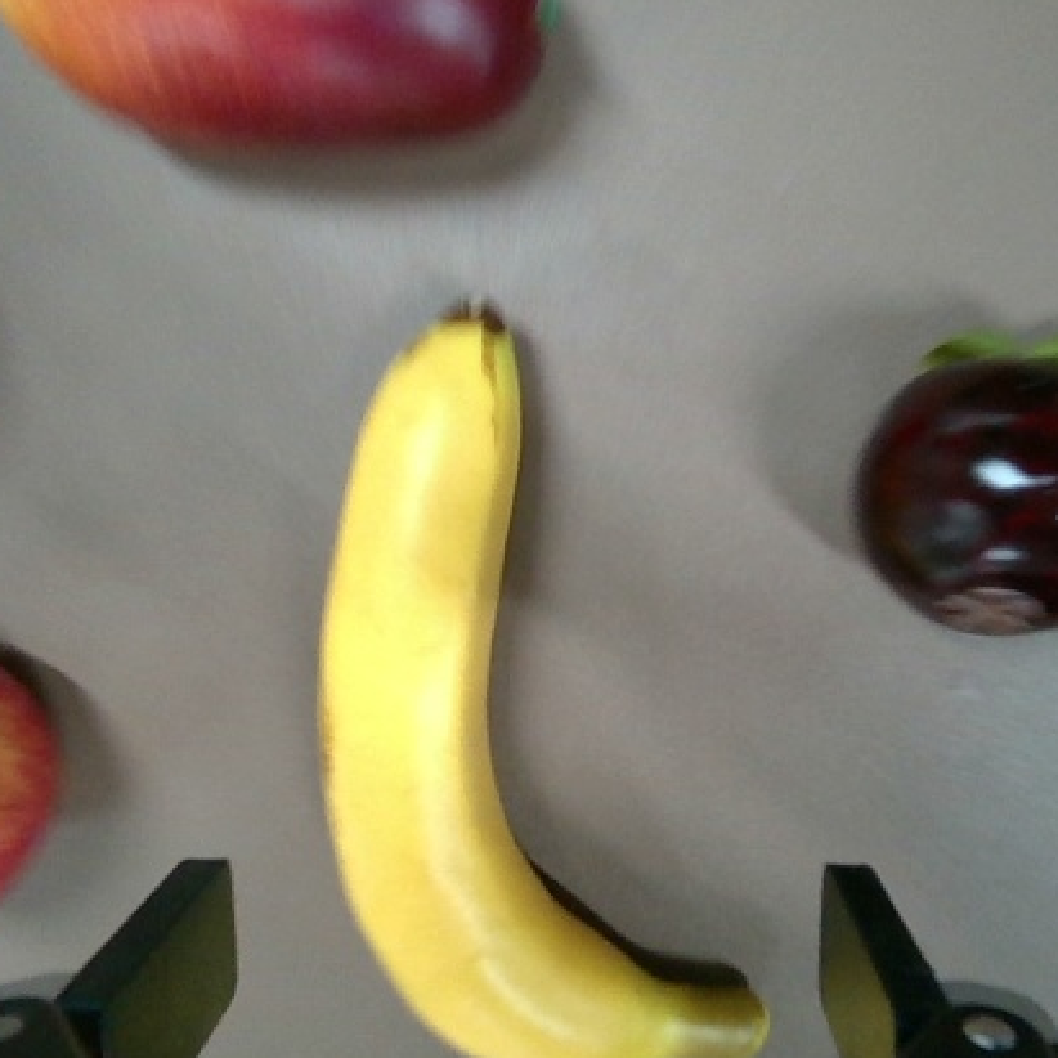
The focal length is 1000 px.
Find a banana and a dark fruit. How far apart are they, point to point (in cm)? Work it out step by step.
Banana: at (510, 979), depth ≈ 22.7 cm
Dark fruit: at (1012, 490), depth ≈ 18.7 cm
Difference across the image ≈ 14.7 cm
Depth difference = 22.7 − 18.7 = 4.0 cm
Straight-line distance = √(difference across the image² + depth difference²) = √(14.7² + 4.0²) = 15.2 cm
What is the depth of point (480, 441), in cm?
21.3
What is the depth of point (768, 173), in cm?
23.2
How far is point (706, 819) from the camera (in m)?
0.25
